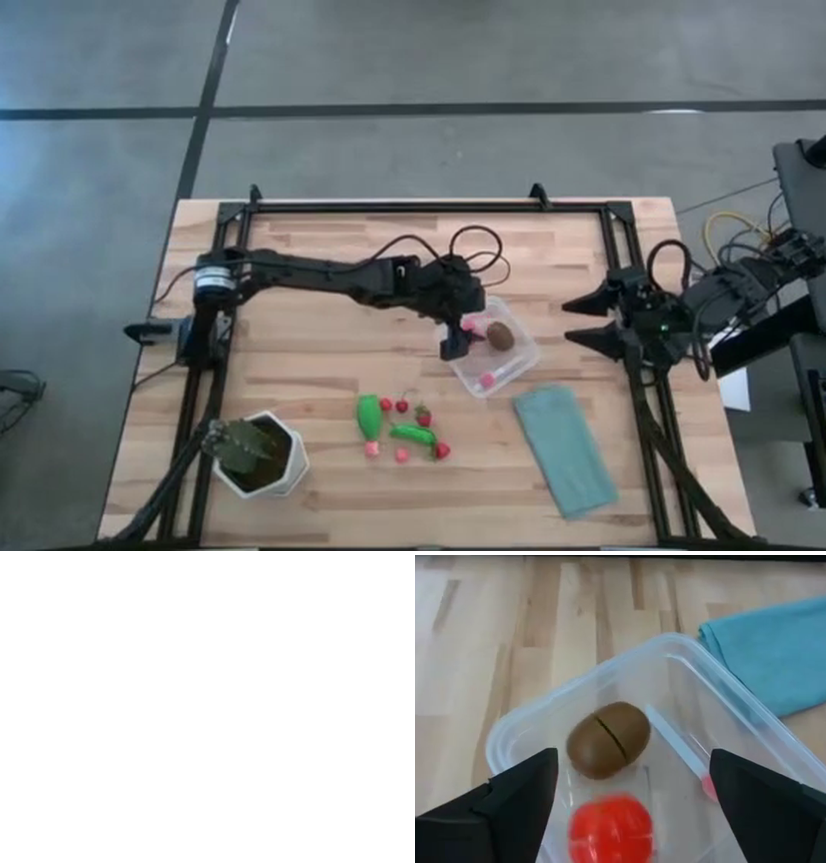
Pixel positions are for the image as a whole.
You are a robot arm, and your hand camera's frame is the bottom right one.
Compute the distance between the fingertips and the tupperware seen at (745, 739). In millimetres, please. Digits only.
175
